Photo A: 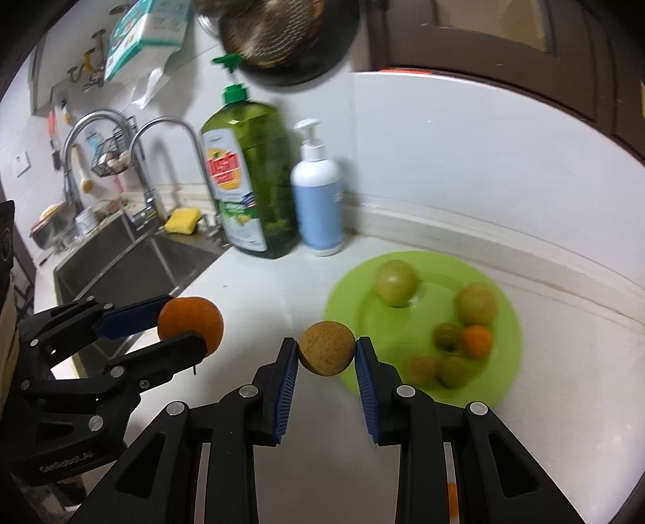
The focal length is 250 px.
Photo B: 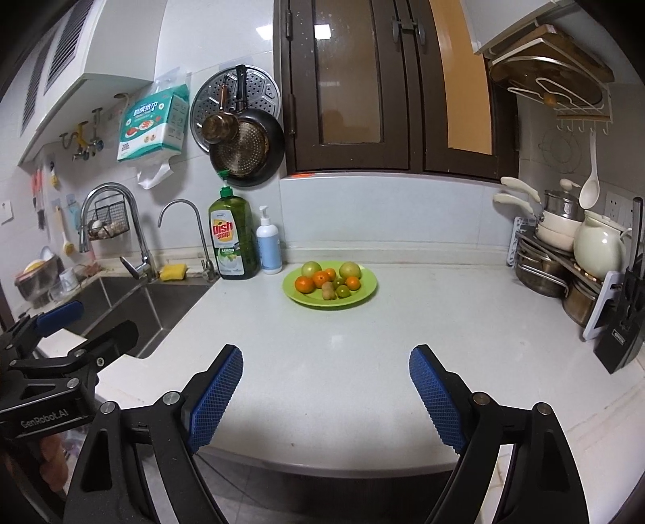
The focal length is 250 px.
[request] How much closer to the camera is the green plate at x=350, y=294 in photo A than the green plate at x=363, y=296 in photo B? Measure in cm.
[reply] 24.4 cm
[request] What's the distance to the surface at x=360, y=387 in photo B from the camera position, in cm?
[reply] approx. 33.3 cm
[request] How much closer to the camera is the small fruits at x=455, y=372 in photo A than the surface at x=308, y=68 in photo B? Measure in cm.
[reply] 36.1 cm
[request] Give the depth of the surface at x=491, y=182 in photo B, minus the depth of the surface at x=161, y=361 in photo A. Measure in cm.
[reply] 54.4 cm
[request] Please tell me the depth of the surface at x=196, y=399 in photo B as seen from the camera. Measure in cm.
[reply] approx. 7.2 cm
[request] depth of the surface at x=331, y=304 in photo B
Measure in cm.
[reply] approx. 49.8 cm
